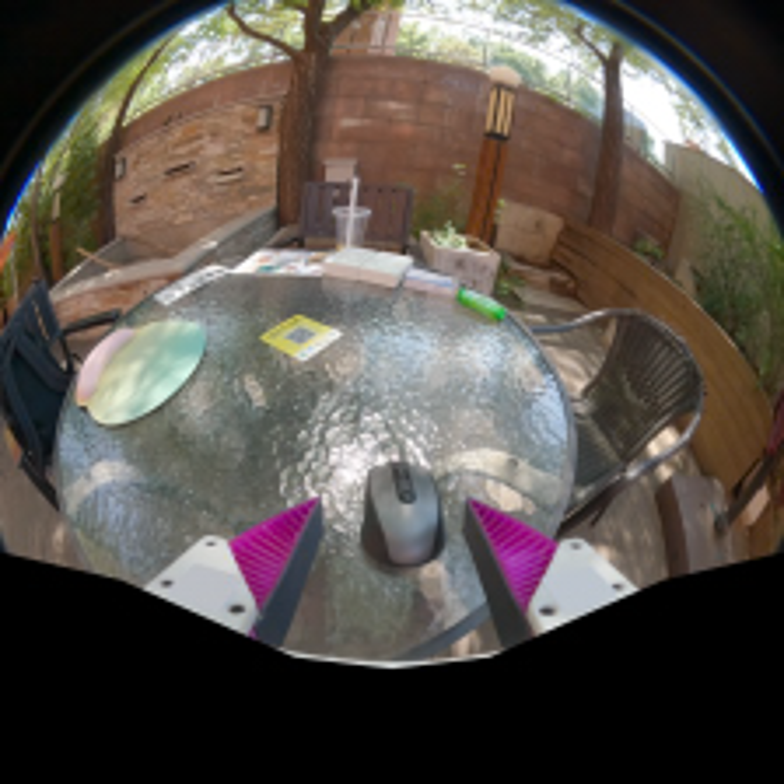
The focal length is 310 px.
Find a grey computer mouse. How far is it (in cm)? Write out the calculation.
Pixel: (404, 512)
Edges: (365, 514), (439, 514)
Size in pixels = 439 - 365 = 74 px
True size ≈ 5.2 cm
Distance from the camera = focal length × true size / size in pixels = 310 × 5.2 / 74 = 21.8 cm
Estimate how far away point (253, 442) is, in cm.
26.9
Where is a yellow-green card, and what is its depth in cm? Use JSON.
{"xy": [302, 337], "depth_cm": 40.3}
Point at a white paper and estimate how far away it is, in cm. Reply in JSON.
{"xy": [365, 267], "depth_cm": 54.9}
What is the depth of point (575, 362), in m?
1.870
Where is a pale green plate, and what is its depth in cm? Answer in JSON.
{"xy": [145, 369], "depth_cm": 31.6}
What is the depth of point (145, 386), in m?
0.294
